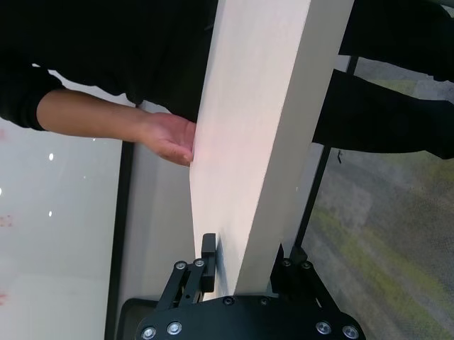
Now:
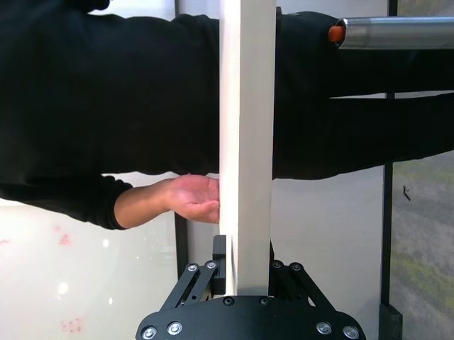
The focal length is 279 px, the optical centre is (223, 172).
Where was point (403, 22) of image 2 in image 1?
out of view
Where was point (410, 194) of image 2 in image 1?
[342, 158]
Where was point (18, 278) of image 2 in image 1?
out of view
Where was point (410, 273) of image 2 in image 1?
[323, 224]
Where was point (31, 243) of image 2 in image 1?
out of view
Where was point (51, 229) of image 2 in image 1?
out of view
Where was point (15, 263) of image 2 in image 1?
out of view
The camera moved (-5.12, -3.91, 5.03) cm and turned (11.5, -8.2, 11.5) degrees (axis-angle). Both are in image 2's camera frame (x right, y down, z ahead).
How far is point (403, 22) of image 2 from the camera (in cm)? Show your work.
In image 1: out of view, so can't triangulate
Depth ≈ 25.2 cm
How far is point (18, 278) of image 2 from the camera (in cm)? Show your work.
In image 1: out of view, so can't triangulate
Depth ≈ 127.7 cm
